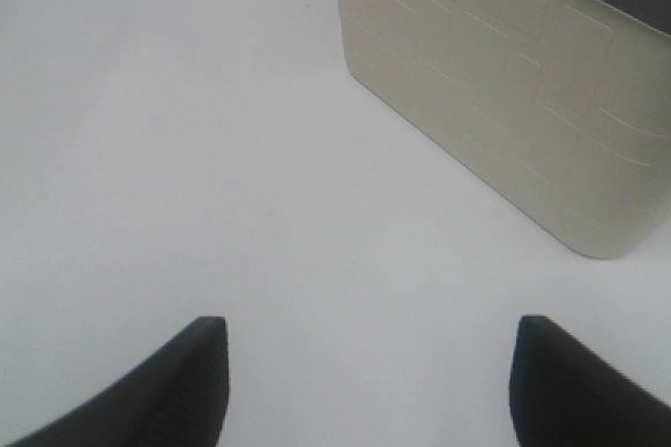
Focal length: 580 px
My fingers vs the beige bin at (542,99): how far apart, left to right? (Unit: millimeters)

111 mm right.

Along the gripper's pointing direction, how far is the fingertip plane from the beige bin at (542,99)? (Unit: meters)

Approximately 0.252 m.

